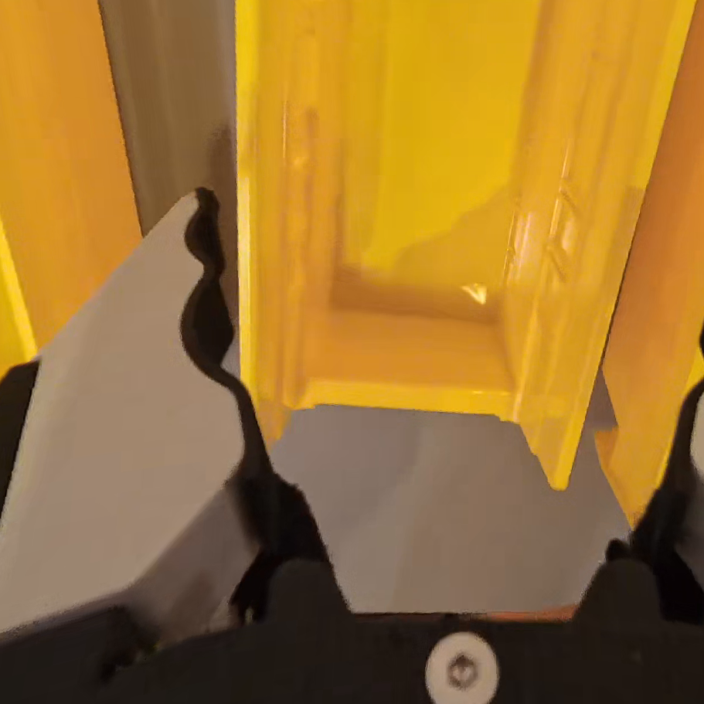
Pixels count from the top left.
If you measured from the camera, would the spot at pixel x=19, y=289 or the spot at pixel x=465, y=249 be closer?
=> the spot at pixel x=19, y=289
Can you estimate how far the spot at pixel x=465, y=275 is from the spot at pixel x=19, y=289?
=> 0.169 meters
Is the spot at pixel x=108, y=219 or the spot at pixel x=37, y=426 the nearer one?
=> the spot at pixel x=37, y=426
Which is more close to camera, the spot at pixel x=465, y=275 or the spot at pixel x=695, y=585?
=> the spot at pixel x=695, y=585
Camera-to-spot at pixel x=263, y=307 range?
=> 0.190 meters
